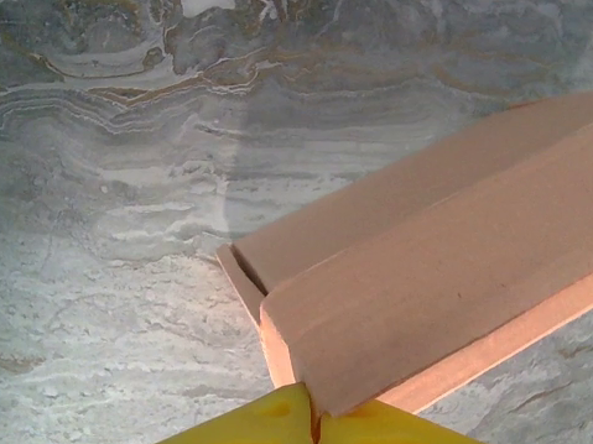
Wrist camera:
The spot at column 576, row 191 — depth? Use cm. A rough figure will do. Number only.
11
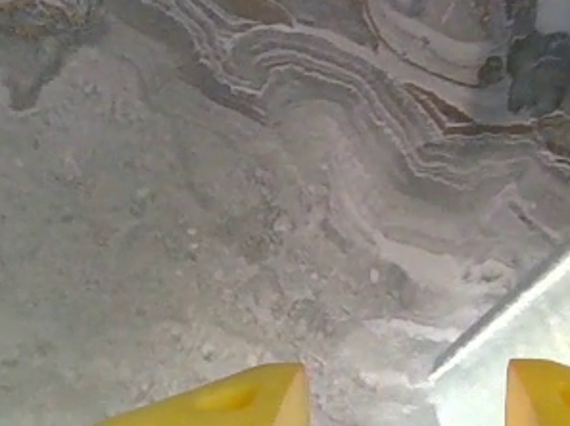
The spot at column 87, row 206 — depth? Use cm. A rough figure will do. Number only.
12
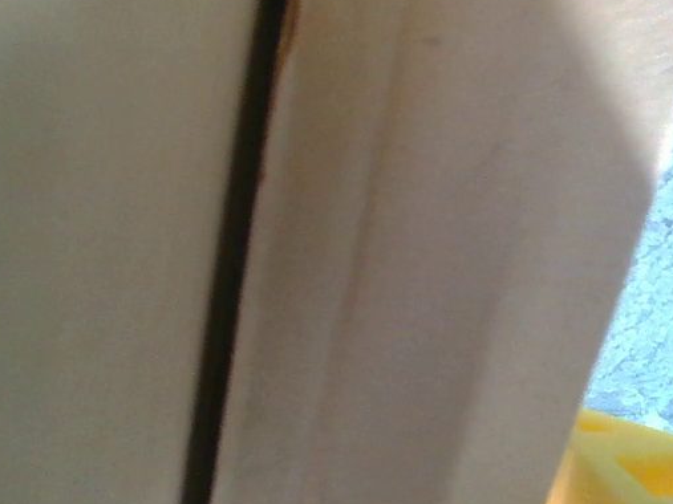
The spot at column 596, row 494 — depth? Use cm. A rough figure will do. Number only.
7
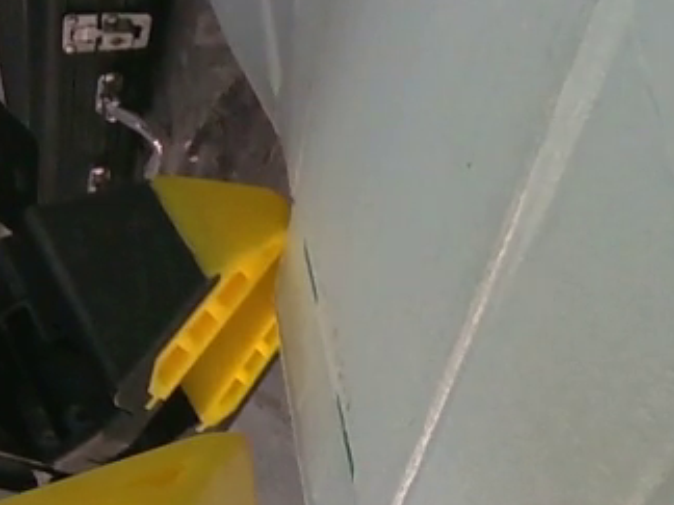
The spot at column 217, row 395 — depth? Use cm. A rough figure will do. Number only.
25
